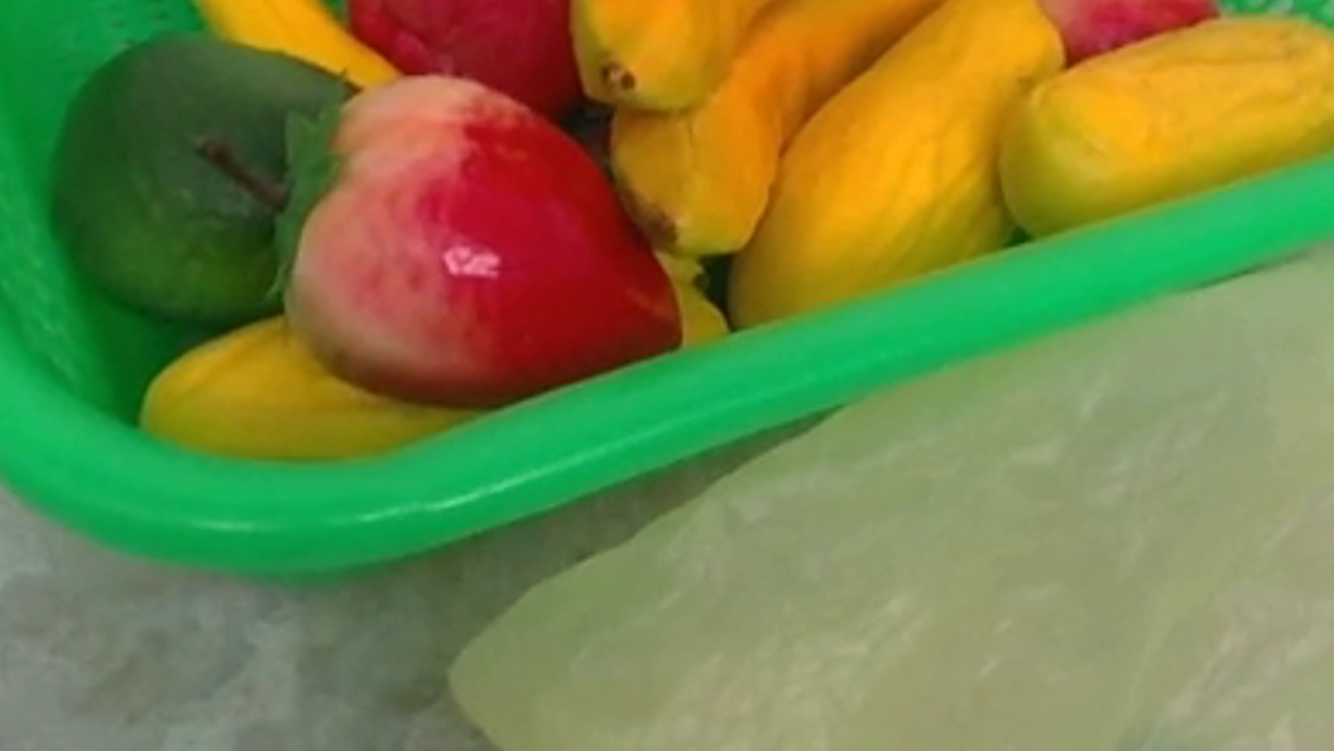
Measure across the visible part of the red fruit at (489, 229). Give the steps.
Actual size ≈ 6.1 cm
Edge pixels: (285, 296), (611, 190)
Size in the image = √((611 - 285)² + (296 - 190)²) = 343 px
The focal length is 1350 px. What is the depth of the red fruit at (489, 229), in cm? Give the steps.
Depth = focal length × actual size / size in the image = 1350 × 6.1 / 343 = 24.0 cm
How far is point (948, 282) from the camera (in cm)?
22.6
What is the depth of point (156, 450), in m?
0.19
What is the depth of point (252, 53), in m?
0.27
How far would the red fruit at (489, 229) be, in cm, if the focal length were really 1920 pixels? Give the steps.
Depth = focal length × actual size / size in the image = 1920 × 6.1 / 343 = 34.1 cm
